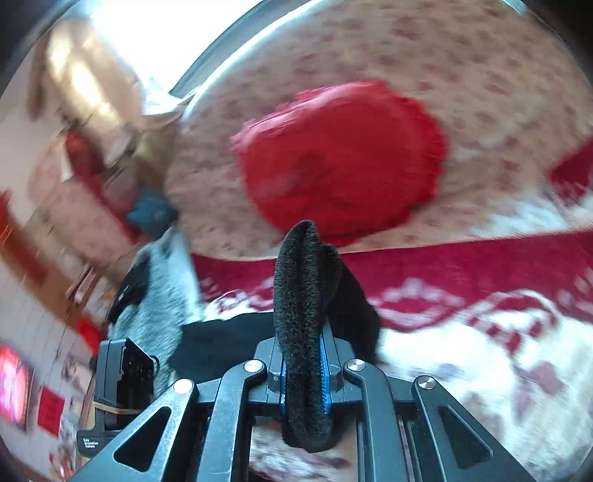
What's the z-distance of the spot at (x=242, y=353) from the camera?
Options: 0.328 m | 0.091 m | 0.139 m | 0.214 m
0.328 m

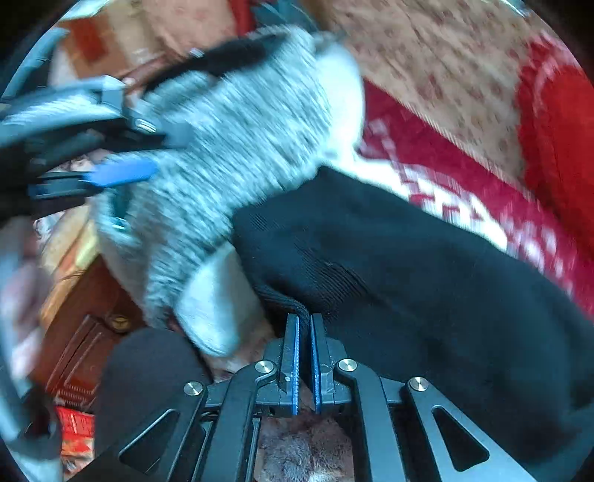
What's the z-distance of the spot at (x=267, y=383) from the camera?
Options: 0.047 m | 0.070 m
0.070 m

